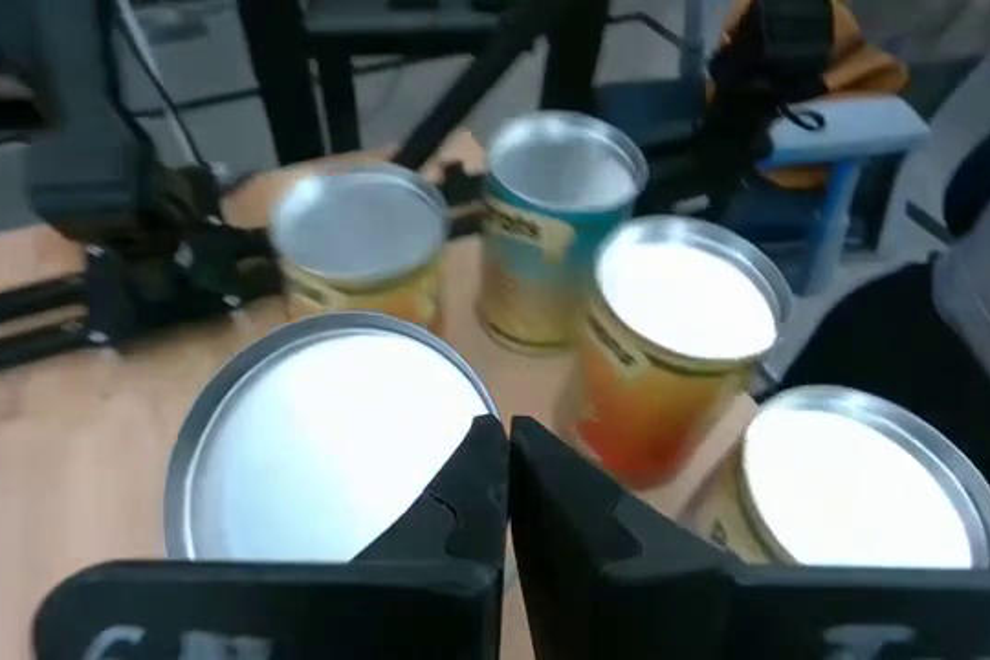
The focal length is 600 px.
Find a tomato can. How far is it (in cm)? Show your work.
Position in the image: (358, 217)
Endpoints: (272, 240), (440, 250)
Apparent size = sqrt((440 - 272)^2 + (250 - 240)^2) = 168 px
True size: about 6.3 cm
Distance = focal length * true size / apparent size = 600 * 6.3 / 168 = 22.5 cm
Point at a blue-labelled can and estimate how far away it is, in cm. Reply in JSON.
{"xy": [565, 164], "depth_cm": 25.6}
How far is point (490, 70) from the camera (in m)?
0.450
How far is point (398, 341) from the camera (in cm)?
12.9
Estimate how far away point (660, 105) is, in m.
1.180
